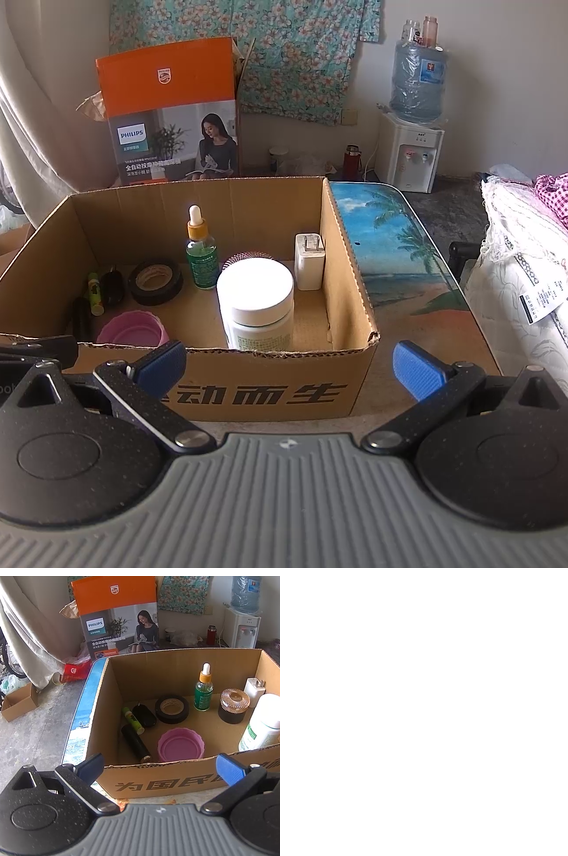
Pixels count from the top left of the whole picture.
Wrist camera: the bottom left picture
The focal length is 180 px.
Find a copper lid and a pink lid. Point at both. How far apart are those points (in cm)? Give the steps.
Copper lid: pixel (233, 705), depth ≈ 31.6 cm
Pink lid: pixel (180, 746), depth ≈ 30.8 cm
Gap in the image plane ≈ 12.6 cm
Depth gap = 31.6 − 30.8 = 0.8 cm
Total distance = √(gap in the image plane² + depth gap²) = √(12.6² + 0.8²) = 12.6 cm
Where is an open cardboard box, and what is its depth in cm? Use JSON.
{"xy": [182, 783], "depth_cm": 21.5}
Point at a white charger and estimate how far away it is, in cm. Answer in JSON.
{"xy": [254, 691], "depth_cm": 34.3}
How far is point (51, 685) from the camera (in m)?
1.302
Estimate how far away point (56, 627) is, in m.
1.107
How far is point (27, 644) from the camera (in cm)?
96.3
